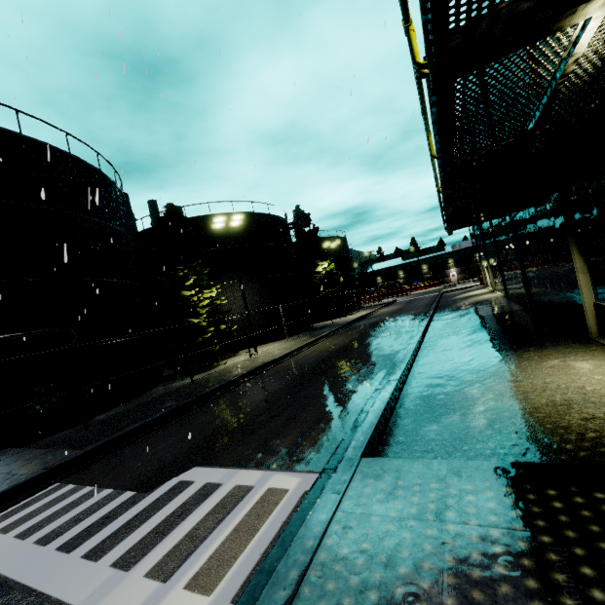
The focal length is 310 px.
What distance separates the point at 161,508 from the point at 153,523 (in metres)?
0.40

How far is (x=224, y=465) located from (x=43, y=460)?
5865 mm

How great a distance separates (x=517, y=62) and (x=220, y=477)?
790 cm

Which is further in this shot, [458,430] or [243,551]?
[458,430]

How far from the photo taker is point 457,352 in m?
12.0

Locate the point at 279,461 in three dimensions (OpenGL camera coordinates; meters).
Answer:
(-0.46, -3.09, -6.05)

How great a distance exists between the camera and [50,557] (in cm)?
459

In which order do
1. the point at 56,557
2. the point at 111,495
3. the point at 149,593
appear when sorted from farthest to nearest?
the point at 111,495, the point at 56,557, the point at 149,593

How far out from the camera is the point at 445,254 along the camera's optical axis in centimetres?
7886

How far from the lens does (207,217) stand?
1071 inches

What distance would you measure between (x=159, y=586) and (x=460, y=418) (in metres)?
5.89

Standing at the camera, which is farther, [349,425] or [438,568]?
[349,425]

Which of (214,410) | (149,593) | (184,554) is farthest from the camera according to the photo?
(214,410)

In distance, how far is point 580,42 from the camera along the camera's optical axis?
3607 millimetres

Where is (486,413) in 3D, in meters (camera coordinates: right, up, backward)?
(3.73, -2.26, -6.36)

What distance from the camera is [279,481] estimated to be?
5328 mm

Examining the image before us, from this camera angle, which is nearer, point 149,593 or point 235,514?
point 149,593

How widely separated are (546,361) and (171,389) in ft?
50.0

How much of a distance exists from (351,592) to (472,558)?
1158 mm

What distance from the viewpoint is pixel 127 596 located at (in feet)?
11.8

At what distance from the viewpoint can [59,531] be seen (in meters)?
5.24

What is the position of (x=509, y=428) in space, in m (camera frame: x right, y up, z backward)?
(3.66, -2.23, -5.56)

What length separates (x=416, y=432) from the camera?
646 cm
